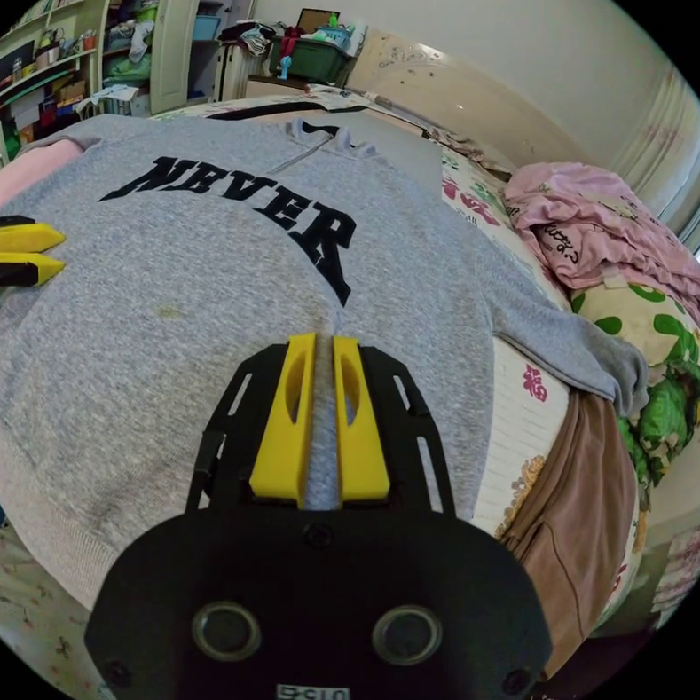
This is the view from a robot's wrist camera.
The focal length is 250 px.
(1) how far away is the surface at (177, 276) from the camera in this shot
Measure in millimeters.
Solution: 172 mm
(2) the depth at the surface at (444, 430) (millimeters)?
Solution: 195 mm
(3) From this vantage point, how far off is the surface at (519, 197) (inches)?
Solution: 27.0 in
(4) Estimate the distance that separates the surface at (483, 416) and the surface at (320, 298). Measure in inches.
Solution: 7.2 in
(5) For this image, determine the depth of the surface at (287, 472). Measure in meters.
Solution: 0.063 m
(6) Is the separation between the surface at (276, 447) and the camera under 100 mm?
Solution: yep
